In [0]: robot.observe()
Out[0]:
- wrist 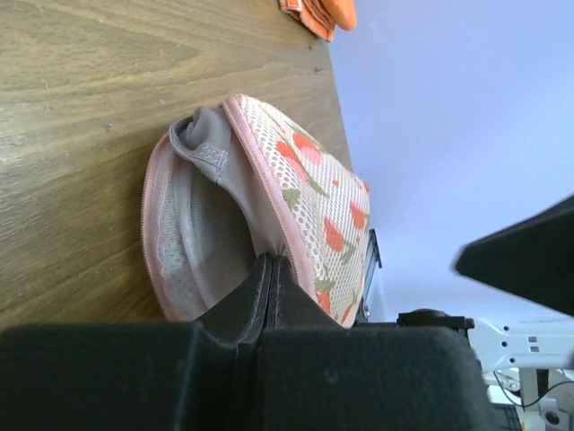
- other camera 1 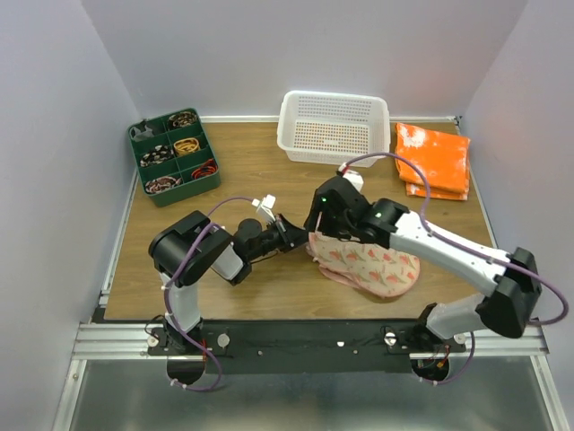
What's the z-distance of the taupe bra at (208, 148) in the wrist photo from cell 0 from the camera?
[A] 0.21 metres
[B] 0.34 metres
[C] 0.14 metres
[C] 0.14 metres
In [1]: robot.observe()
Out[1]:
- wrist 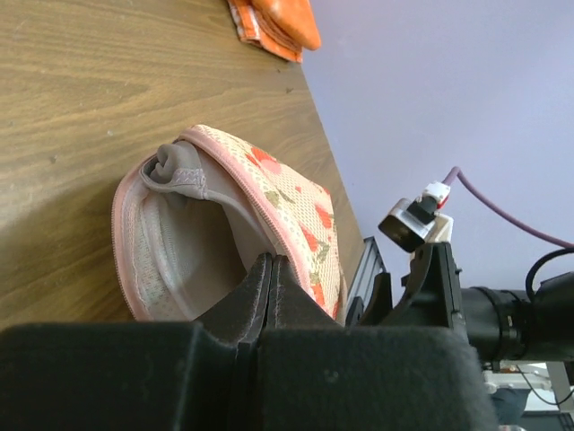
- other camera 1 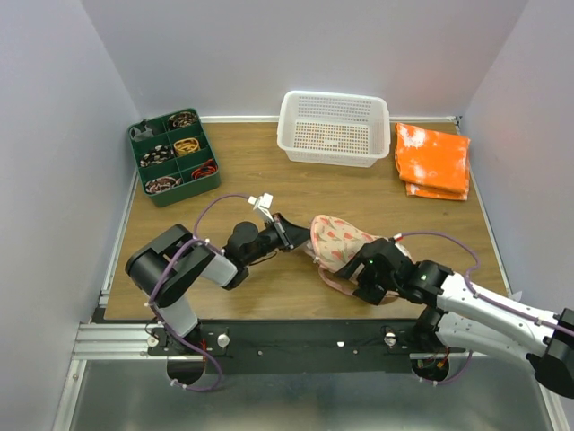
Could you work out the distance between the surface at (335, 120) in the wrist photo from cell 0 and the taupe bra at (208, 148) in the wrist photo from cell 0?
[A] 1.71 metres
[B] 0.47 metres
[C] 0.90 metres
[B] 0.47 metres
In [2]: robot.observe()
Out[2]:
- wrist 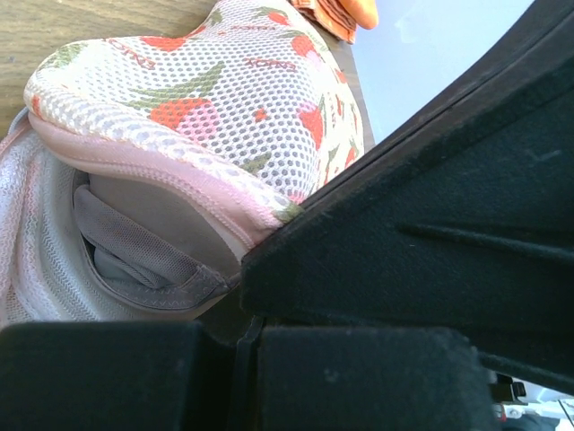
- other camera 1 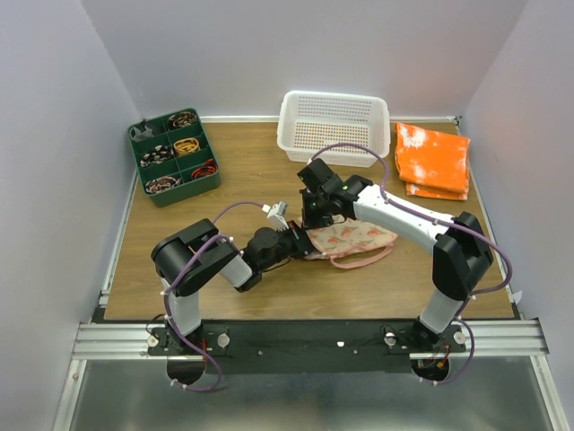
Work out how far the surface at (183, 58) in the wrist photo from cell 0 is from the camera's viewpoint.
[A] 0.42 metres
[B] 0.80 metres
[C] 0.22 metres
[C] 0.22 metres
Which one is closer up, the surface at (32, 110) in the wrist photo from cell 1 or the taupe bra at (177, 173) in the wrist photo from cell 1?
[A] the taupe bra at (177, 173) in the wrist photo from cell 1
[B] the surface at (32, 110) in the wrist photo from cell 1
[A] the taupe bra at (177, 173) in the wrist photo from cell 1
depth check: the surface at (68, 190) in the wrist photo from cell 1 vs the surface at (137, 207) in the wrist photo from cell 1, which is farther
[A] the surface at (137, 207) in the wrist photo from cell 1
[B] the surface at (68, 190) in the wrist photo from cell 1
[B] the surface at (68, 190) in the wrist photo from cell 1
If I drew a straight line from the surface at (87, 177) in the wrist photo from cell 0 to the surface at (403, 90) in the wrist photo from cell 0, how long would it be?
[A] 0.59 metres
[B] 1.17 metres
[A] 0.59 metres
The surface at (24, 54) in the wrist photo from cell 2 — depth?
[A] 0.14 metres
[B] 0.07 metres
[A] 0.14 metres
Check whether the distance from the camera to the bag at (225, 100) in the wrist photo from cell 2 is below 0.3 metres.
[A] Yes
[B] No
[A] Yes
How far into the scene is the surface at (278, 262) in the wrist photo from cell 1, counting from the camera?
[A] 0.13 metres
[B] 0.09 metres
[A] 0.13 metres
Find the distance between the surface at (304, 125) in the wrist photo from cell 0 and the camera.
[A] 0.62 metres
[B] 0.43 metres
[B] 0.43 metres
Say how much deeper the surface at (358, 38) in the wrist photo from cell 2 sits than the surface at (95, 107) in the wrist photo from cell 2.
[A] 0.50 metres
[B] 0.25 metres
[A] 0.50 metres
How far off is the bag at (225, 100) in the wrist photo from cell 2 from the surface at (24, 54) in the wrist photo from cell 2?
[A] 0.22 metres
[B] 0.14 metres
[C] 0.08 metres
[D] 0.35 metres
[C] 0.08 metres
